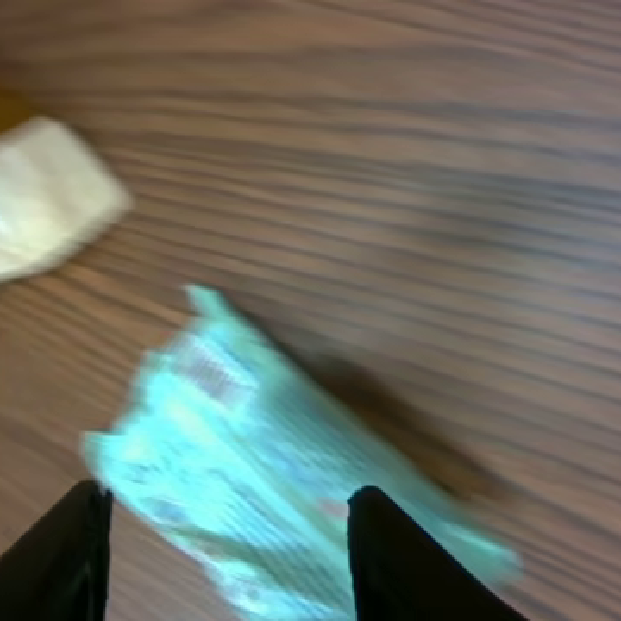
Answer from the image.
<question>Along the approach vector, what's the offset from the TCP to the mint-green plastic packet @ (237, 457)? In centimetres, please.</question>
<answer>7.9 cm</answer>
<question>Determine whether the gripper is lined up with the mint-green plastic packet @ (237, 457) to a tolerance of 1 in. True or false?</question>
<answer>false</answer>
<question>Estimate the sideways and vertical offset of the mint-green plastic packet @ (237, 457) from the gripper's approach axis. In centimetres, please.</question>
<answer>left: 0.3 cm, down: 5.3 cm</answer>
